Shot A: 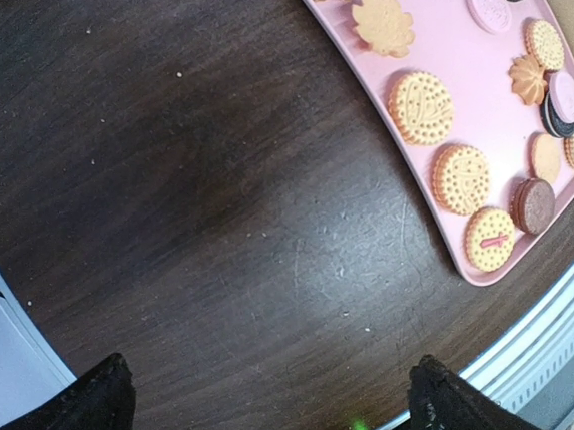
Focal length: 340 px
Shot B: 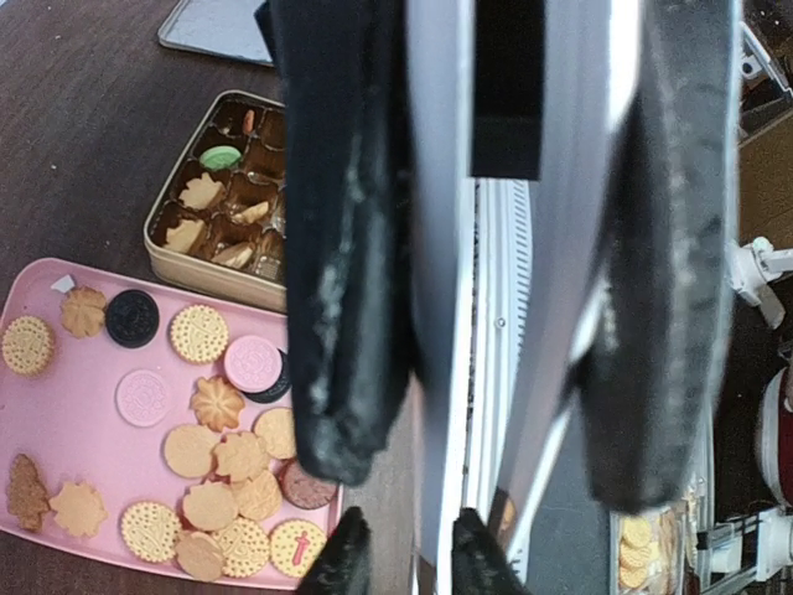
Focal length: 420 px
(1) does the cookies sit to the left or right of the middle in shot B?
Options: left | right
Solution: left
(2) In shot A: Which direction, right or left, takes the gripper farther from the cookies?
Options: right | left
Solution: left
